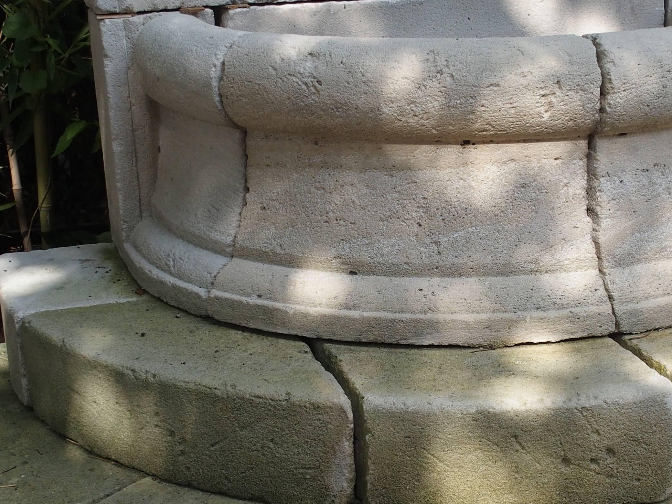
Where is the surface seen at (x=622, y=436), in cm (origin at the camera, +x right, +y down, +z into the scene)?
(54, 35, 218)

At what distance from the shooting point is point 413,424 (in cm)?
219

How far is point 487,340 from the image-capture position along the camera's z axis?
7.95 ft

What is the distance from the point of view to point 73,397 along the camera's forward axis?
8.55ft

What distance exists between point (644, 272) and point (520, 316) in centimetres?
29

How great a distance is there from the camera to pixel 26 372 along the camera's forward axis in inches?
111

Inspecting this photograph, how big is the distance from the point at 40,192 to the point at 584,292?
1.93 meters

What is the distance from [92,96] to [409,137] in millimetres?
1718

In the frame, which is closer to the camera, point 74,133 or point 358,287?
point 358,287

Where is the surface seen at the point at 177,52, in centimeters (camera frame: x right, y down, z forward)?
(-34, -44, 268)

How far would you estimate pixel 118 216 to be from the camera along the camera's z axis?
3146mm

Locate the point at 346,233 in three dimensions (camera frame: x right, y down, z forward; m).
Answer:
(0.02, -0.04, 2.51)

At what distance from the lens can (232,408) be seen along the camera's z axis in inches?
90.9

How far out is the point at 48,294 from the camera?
289 cm

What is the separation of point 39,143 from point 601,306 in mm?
1929

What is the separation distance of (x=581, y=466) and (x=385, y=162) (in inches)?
29.2

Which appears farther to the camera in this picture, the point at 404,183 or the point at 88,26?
the point at 88,26

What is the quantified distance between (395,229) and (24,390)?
100 cm

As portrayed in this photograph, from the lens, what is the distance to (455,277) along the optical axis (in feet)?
8.05

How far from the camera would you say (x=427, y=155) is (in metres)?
2.44
